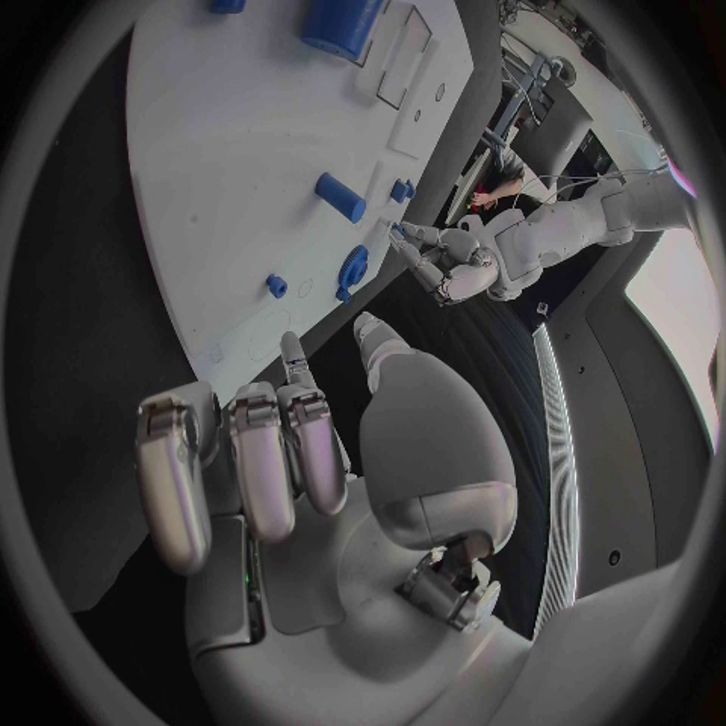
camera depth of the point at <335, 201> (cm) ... 12.7
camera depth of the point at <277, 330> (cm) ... 22.3
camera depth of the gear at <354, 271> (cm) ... 28.5
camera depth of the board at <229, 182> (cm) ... 7.6
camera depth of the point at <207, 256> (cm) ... 8.9
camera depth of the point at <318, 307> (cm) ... 28.9
